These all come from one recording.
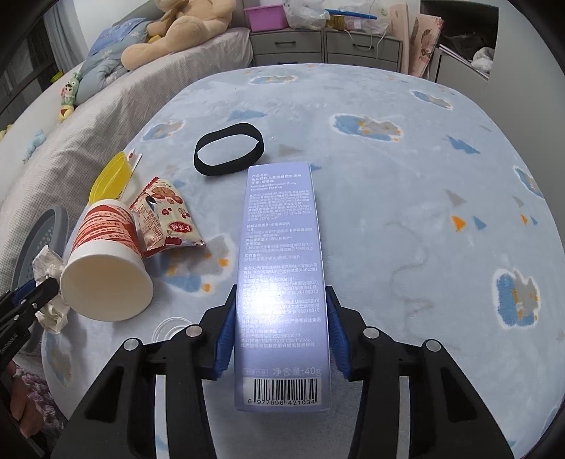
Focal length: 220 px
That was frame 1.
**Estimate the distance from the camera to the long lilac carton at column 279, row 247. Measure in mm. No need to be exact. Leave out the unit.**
114

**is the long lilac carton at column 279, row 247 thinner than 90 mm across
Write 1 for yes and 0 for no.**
1

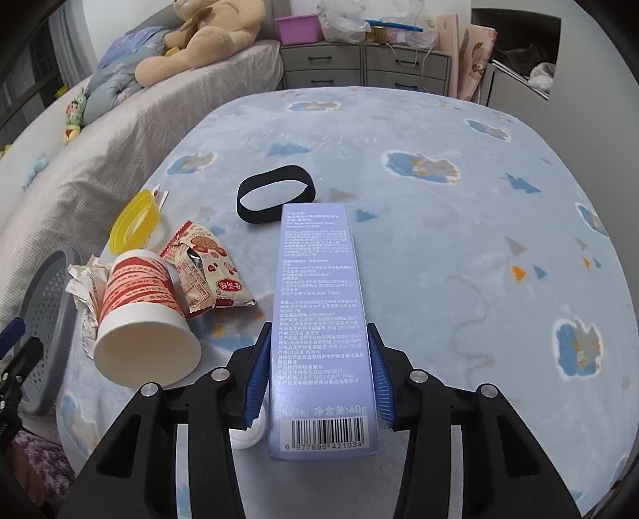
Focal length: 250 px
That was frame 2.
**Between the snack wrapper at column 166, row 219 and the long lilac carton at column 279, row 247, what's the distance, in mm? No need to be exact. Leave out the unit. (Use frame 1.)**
86

